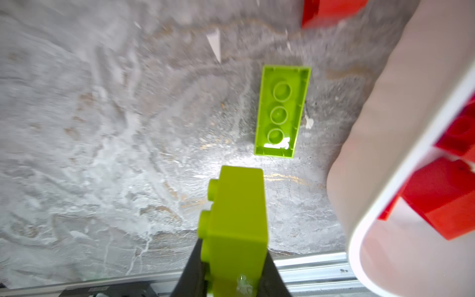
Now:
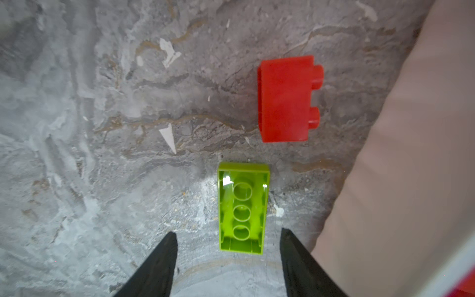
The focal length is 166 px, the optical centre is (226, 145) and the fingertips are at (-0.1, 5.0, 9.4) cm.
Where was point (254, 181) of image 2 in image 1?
[294, 79]
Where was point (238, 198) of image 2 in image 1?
[277, 99]
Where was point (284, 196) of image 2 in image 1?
[316, 106]
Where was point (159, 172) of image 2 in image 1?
[201, 83]
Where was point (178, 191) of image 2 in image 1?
[217, 103]
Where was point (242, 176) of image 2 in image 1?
[283, 75]
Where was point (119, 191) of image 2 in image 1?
[161, 104]
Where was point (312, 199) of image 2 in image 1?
[341, 108]
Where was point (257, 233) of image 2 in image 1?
[290, 136]
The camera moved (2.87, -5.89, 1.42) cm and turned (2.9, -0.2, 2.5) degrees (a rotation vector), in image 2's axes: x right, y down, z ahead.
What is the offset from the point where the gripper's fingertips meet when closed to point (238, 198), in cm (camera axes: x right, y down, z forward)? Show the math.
Same point in image 1: (277, 99)
Lens distortion: small
Without the rotation = (277, 99) rotated by (-2.9, 0.2, -2.5) degrees = (275, 106)
Shift in y = 106 - 198 = -92 px
Pixels from centre = 106 - 145 = -39 px
Depth = (focal length * move down - pixels from centre * move ahead) / shift = (166 * (-5.89) - (-39) * 1.42) / (-92) = (-977.74 - (-55.38)) / (-92) = -922.36 / (-92) = 10.0 cm
Right of the camera ~ 0.7 cm
Down from the camera ~ 3.0 cm
From the fingertips = (right, down, depth) - fingertips = (0.7, 3.0, 10.0) - (-0.1, 5.0, 9.4) = (0.8, -2.0, 0.6) cm
Between the fingers? maybe
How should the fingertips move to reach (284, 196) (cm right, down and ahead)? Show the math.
Same point in image 1: (316, 106)
Lens distortion: small
Without the rotation = (316, 106) rotated by (-2.9, 0.2, -2.5) degrees = (314, 111)
Shift in y = 111 - 196 = -85 px
Pixels from centre = 111 - 145 = -34 px
Depth = (focal length * move down - pixels from centre * move ahead) / shift = (166 * (-5.89) - (-34) * 1.42) / (-85) = (-977.74 - (-48.28)) / (-85) = -929.46 / (-85) = 10.9 cm
Right of the camera ~ 3.8 cm
Down from the camera ~ 3.1 cm
From the fingertips = (right, down, depth) - fingertips = (3.8, 3.1, 10.9) - (-0.1, 5.0, 9.4) = (3.9, -1.9, 1.5) cm
Between the fingers? no
